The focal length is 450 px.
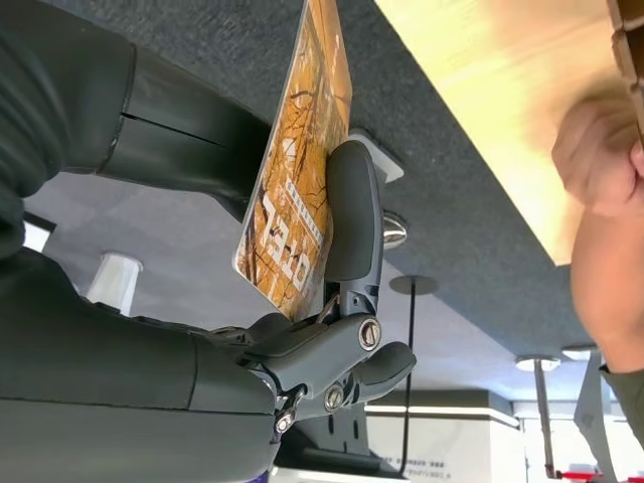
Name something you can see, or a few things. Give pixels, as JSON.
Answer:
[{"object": "orange card", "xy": [297, 171]}]

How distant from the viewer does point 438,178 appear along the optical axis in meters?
1.569

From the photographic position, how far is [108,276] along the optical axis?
2311mm

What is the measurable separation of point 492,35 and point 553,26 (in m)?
0.040

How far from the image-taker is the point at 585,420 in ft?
8.621

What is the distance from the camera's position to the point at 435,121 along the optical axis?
4.396 ft

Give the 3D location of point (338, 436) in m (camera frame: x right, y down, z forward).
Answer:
(0.041, 0.479, 1.105)

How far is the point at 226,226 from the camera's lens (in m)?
1.975

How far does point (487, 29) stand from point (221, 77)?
1.113 m

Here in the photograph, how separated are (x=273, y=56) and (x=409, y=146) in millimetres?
511

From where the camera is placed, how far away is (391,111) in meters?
1.325

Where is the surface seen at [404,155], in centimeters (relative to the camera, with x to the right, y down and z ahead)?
(27.2, -28.5, 149.0)

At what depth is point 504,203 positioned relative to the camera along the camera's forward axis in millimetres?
1641

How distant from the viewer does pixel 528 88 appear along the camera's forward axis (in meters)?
0.352
